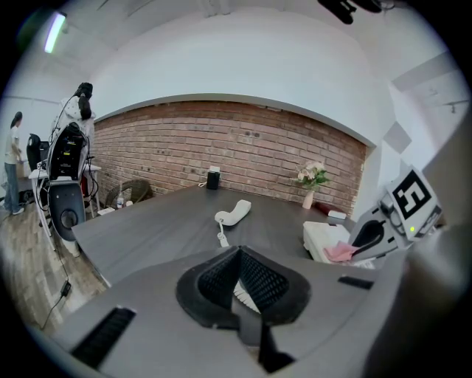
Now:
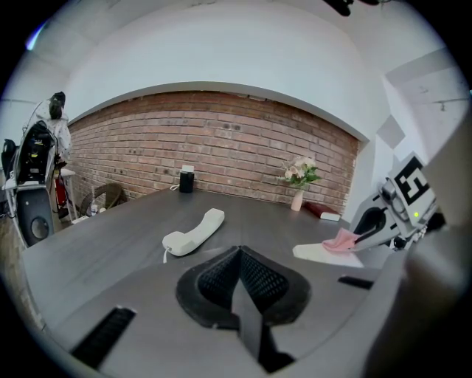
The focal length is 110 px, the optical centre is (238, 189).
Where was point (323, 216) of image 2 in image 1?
[330, 214]
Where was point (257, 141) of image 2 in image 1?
[274, 147]
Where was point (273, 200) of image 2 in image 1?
[286, 199]
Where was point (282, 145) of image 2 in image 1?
[295, 150]
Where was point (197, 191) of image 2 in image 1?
[221, 189]
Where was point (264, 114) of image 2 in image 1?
[280, 123]
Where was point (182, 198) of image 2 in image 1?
[208, 194]
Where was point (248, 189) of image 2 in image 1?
[265, 188]
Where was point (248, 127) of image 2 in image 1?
[266, 134]
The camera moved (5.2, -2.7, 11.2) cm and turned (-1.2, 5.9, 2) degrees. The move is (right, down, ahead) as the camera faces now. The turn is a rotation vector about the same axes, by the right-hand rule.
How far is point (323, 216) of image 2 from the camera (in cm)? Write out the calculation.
Same point in image 1: (330, 214)
Lens distortion: too large to triangulate
Estimated depth ≈ 54.4 cm
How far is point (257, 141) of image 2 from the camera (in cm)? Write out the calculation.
Same point in image 1: (274, 147)
Lens distortion: small
With the camera's turn undone = (274, 147) rotated by (1.2, -5.9, -2) degrees = (261, 145)
Disparity in x = 261 − 257 = 4 px, too small to triangulate
Estimated depth ≈ 68.0 cm
